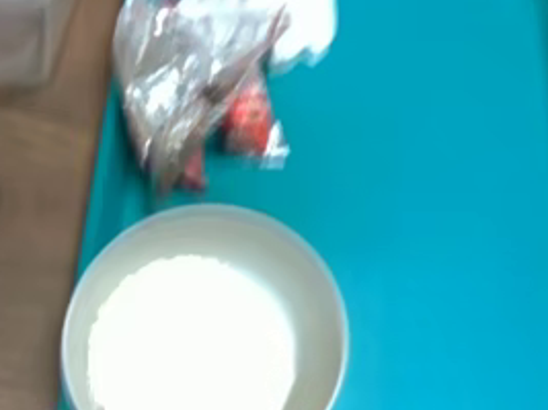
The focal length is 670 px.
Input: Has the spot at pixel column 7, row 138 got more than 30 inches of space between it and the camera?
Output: No.
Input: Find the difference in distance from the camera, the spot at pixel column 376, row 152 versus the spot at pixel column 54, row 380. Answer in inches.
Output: 3.1 inches.
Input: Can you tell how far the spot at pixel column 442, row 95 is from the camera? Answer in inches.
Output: 16.9 inches.
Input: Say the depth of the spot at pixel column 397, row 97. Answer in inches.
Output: 16.5 inches.
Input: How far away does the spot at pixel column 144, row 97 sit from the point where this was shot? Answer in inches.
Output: 13.5 inches.
